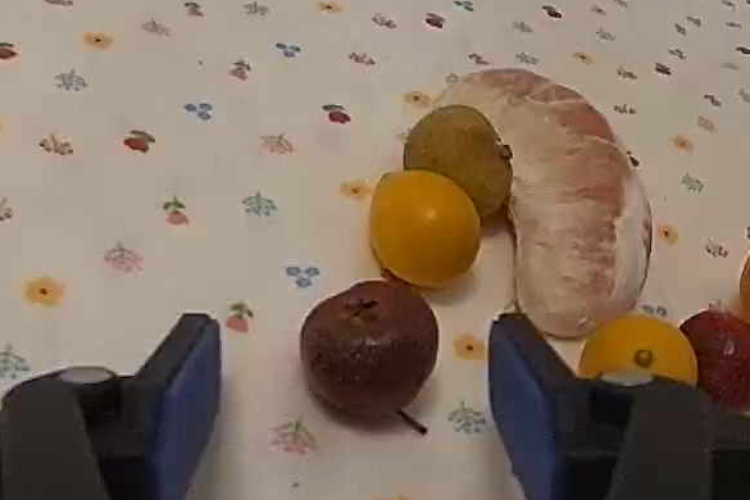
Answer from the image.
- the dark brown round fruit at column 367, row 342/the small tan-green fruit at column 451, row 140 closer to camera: dark brown round fruit
